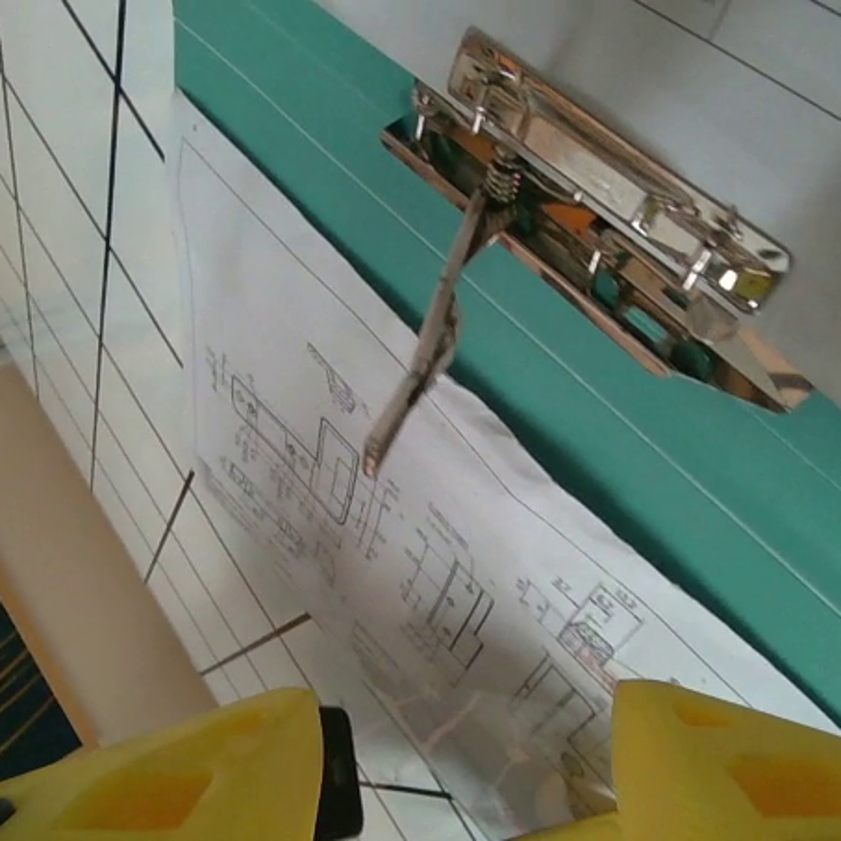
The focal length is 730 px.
**How big is the sideways gap from the hand to the printed sheet at x=414, y=556, and which way in metres?**
0.014 meters to the left

**What up/down adjustment of the end effector, in its own frame, centers it on the metal clip at x=595, y=176 in metres?**
0.058 meters up

**I need to line up with the metal clip at x=595, y=176. How far sideways in metres?**
0.024 meters to the right

**Looking at this photo, what's the depth of the printed sheet at x=414, y=556 in metres?**
0.243 meters

